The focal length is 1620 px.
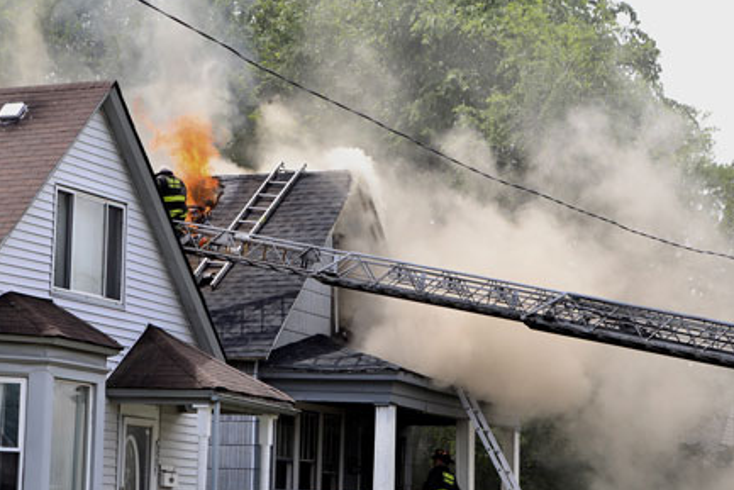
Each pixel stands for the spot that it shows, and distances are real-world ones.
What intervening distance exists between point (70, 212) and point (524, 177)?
16426 mm

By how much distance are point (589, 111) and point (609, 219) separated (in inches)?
94.3

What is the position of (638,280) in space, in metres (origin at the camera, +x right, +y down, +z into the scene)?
(5.58, 0.73, 33.61)

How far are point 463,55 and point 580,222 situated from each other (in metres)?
8.86

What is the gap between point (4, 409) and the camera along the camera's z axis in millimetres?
18825

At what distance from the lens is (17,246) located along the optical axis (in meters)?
19.6

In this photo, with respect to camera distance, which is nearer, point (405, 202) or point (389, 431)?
point (389, 431)

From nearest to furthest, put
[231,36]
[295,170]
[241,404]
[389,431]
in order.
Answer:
[241,404] → [389,431] → [295,170] → [231,36]

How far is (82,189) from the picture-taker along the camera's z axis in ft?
68.6

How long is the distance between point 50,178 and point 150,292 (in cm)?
284

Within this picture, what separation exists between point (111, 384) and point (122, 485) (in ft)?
5.59

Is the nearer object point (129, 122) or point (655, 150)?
point (129, 122)

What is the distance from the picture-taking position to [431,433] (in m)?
36.6

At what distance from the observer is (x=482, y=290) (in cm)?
2557

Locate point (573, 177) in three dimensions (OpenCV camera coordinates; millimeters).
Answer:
(4412, -1448, 34797)

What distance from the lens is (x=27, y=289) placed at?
1981 cm

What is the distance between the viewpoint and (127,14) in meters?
46.4

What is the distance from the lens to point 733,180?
34989 millimetres

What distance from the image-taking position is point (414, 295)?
82.8ft

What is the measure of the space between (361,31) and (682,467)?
15165 millimetres

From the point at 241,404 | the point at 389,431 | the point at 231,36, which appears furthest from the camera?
the point at 231,36

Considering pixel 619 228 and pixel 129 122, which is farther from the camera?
pixel 619 228

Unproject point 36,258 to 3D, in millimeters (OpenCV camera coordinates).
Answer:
(-4101, 168, 19967)
